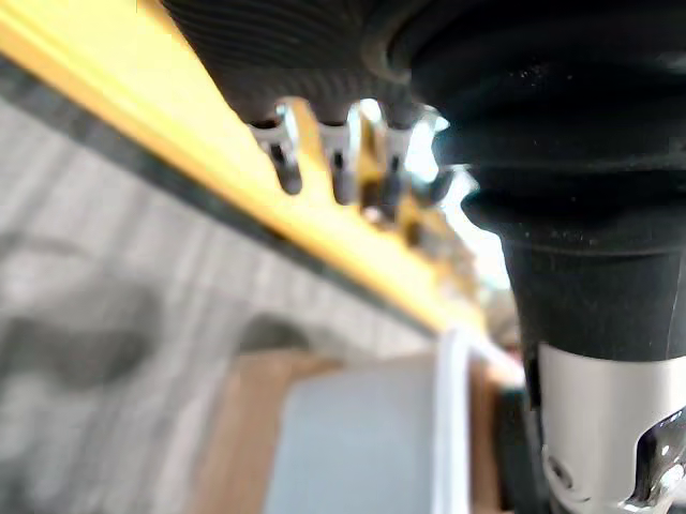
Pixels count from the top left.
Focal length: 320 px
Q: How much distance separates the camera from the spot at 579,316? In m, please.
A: Roughly 0.068 m from the viewpoint.
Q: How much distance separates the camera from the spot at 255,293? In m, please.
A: Roughly 0.753 m from the viewpoint.
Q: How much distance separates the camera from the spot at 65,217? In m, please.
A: Roughly 0.490 m from the viewpoint.
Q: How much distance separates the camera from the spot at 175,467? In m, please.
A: Roughly 0.563 m from the viewpoint.
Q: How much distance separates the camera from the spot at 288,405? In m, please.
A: Roughly 0.541 m from the viewpoint.
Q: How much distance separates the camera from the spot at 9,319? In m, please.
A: Roughly 0.424 m from the viewpoint.
